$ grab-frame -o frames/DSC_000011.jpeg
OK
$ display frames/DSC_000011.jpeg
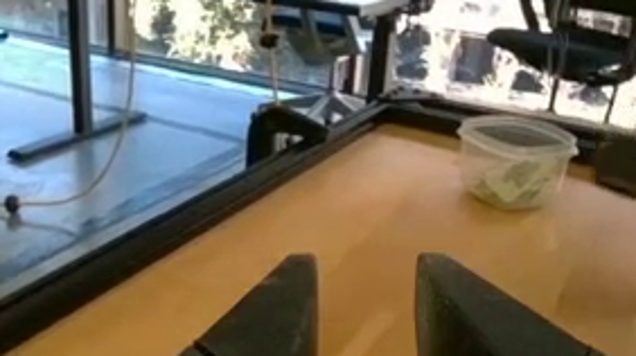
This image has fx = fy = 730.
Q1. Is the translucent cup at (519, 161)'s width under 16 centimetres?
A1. yes

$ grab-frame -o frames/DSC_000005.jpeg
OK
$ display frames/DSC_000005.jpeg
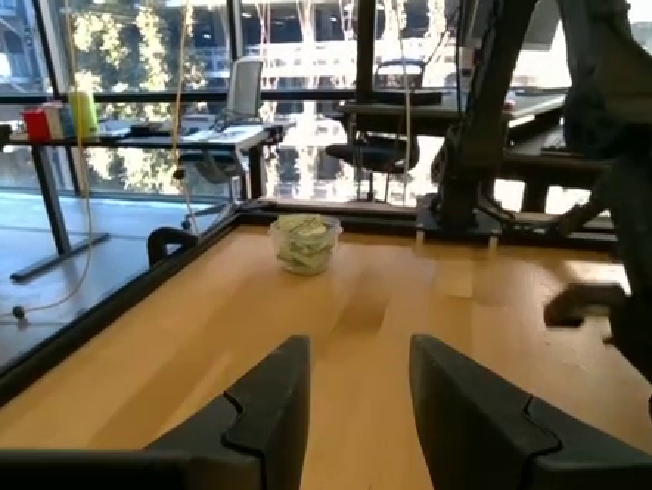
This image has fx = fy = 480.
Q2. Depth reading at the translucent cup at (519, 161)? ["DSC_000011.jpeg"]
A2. The camera is 59.9 centimetres from the translucent cup at (519, 161).

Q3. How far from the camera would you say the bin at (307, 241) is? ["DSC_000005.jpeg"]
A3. Approximately 63.4 centimetres.

